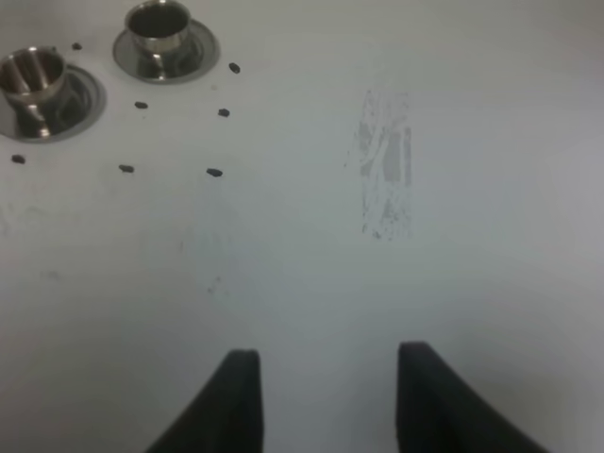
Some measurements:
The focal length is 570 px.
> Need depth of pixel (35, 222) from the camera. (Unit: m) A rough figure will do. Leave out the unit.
0.43
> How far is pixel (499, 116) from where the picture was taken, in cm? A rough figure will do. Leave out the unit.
51
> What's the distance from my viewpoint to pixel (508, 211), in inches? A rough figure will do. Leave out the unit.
18
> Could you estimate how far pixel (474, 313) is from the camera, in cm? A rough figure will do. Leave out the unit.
40
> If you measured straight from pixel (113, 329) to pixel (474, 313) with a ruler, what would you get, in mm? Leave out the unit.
243
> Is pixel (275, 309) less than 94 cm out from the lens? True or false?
true
